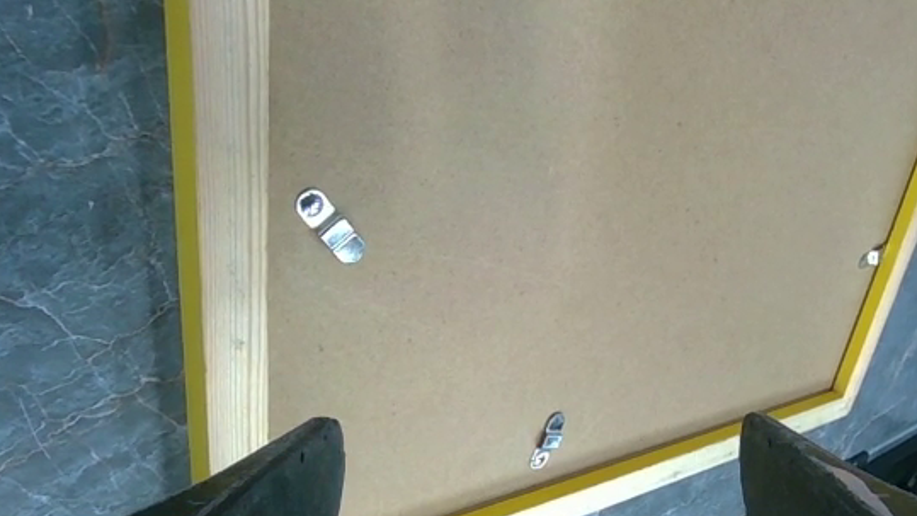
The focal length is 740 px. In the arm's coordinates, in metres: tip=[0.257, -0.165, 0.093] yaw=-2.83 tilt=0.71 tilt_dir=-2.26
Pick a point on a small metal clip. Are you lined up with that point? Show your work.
Small metal clip: at (317, 213)
Going straight down, the gripper lands at: (371, 289)
Offset right in the picture ≈ -0.012 m
Offset up in the picture ≈ 0.025 m
Picture right, in the arm's axes = (cos(yaw), sin(yaw)) = (cos(-2.83), sin(-2.83)) = (-0.952, -0.307)
Picture up, in the arm's axes = (-sin(yaw), cos(yaw)) = (0.307, -0.952)
Move = offset right × picture right + offset up × picture up = -0.012 × (-0.952, -0.307) + 0.025 × (0.307, -0.952) = (0.019, -0.020) m
New position = tip + move = (0.257, -0.165) + (0.019, -0.020) = (0.276, -0.185) m
Length of the move = √(0.019² + (-0.020)²) = 0.028 m
Lined up (within 0.02 m)? 0.028 ≥ 0.02, so no
